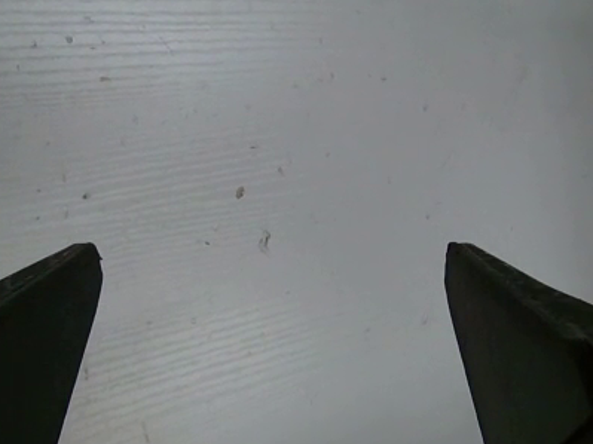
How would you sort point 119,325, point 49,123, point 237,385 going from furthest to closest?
point 237,385 > point 119,325 > point 49,123

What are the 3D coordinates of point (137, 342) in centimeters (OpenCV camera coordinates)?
(-6.8, 5.1, 25.1)

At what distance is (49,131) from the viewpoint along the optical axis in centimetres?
22.5

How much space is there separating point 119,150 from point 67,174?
23 mm

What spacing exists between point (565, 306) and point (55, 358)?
0.332 feet

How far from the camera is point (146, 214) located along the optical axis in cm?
24.9

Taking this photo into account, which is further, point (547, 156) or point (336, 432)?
point (547, 156)

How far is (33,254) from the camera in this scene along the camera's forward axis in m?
0.226

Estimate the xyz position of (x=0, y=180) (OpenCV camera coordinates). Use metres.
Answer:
(-0.112, -0.016, 0.217)

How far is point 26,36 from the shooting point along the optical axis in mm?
217

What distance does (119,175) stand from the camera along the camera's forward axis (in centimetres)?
24.1

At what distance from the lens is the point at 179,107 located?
253 millimetres

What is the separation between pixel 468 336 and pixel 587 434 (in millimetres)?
52

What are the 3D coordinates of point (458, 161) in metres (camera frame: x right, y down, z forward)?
(0.098, -0.037, 0.352)

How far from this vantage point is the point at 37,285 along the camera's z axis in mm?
116

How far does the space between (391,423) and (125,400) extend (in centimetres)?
15.9

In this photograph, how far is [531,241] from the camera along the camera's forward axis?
0.397 metres

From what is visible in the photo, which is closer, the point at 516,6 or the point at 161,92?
the point at 161,92

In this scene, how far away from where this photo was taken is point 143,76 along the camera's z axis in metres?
0.243

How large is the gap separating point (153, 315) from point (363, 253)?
0.389 feet

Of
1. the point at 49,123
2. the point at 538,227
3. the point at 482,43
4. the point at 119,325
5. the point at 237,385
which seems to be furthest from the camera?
the point at 538,227

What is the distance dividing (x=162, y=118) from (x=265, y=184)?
2.33 inches

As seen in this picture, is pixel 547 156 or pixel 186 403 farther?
pixel 547 156
